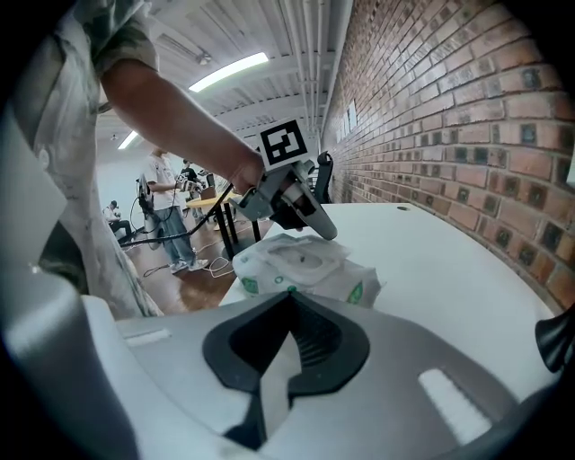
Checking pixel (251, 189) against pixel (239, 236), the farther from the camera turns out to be pixel (239, 236).
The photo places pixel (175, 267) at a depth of 141.5 centimeters.
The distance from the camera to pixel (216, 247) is 185.7 centimeters.
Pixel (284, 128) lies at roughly 14.8 centimeters from the camera.
